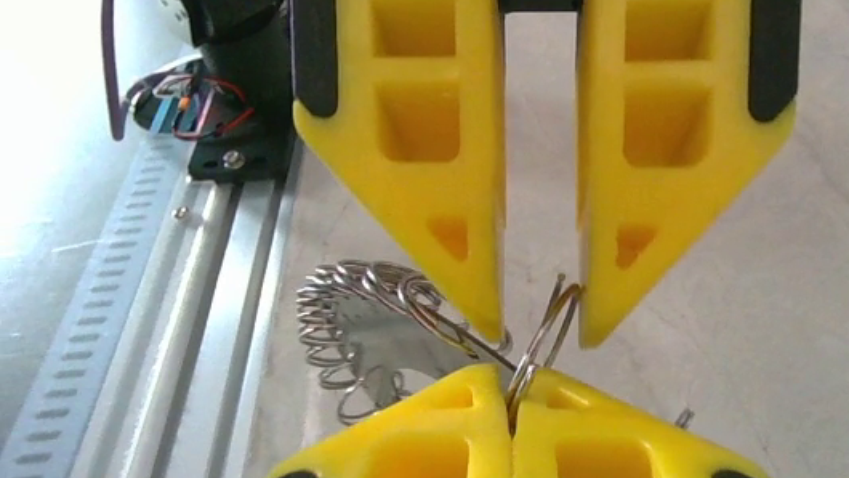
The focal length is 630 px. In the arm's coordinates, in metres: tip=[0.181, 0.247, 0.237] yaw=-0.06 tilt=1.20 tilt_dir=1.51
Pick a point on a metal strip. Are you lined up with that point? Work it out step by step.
Metal strip: at (39, 453)
Spot straight below the gripper: below the picture
Gap right in the picture ≈ -0.247 m
Gap up in the picture ≈ 0.073 m
Picture right, in the arm's axes = (cos(yaw), sin(yaw)) = (cos(-0.06), sin(-0.06)) = (0.998, -0.060)
Picture up, in the arm's axes = (-sin(yaw), cos(yaw)) = (0.060, 0.998)
Move = gap right · picture right + gap up · picture up = -0.247 · (0.998, -0.060) + 0.073 · (0.060, 0.998) = (-0.242, 0.088) m
Target = tip + move = (0.181, 0.247) + (-0.242, 0.088) = (-0.061, 0.335) m
Distance to move = √((-0.242)² + 0.088²) = 0.258 m
Lined up (within 0.02 m)? 0.258 ≥ 0.02, so no
